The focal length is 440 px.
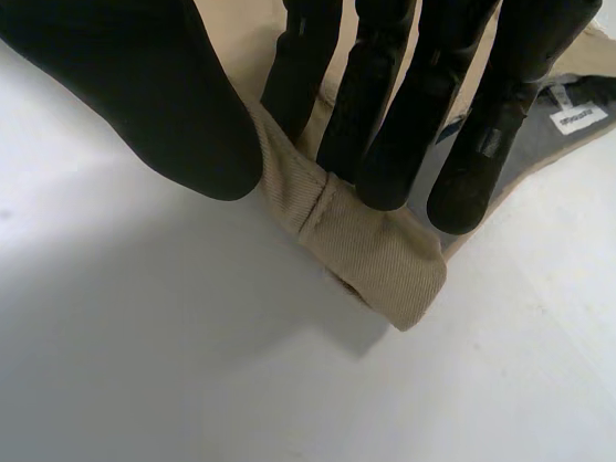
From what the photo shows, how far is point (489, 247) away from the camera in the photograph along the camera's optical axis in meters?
0.202

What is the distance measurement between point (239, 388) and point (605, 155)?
0.979ft

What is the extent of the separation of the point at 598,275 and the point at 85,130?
0.252 m

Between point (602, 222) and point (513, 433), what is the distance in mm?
155

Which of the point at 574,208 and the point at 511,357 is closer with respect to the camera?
the point at 511,357

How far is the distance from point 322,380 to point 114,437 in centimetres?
6.2

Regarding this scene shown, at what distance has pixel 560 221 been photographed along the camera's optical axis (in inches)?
9.25

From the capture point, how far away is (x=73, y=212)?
0.136m

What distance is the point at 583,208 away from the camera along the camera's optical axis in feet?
0.821

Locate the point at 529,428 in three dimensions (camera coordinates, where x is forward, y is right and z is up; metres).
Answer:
(0.168, 0.086, -0.077)

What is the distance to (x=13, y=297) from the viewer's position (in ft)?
0.400

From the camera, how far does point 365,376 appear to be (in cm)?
15.0

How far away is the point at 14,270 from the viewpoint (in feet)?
0.408

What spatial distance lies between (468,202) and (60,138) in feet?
0.424

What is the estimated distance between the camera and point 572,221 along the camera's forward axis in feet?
0.788

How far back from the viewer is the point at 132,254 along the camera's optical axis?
13.7cm

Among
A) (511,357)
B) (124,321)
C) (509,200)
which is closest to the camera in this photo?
(124,321)

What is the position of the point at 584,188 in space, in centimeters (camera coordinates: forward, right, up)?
(26.2, 17.1, 2.6)

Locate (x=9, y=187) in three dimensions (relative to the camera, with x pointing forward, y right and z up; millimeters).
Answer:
(133, -90, 13)

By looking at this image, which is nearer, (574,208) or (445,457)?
(445,457)

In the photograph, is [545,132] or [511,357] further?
[545,132]

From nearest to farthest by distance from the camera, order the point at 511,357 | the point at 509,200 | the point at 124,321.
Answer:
1. the point at 124,321
2. the point at 511,357
3. the point at 509,200
